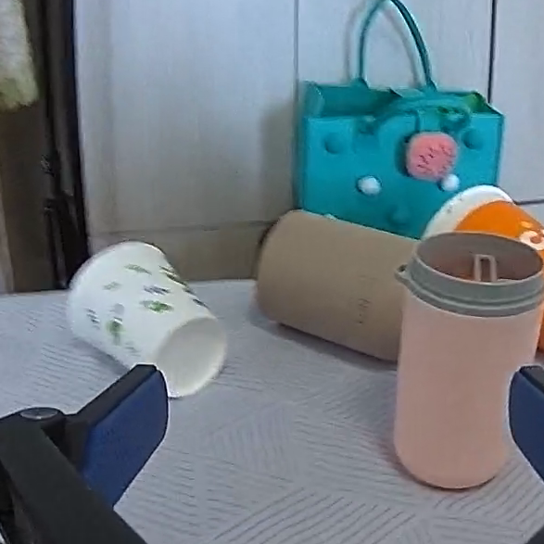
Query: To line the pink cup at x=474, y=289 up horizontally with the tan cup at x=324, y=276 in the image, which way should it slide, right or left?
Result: left
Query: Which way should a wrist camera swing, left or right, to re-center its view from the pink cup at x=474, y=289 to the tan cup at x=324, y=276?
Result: left
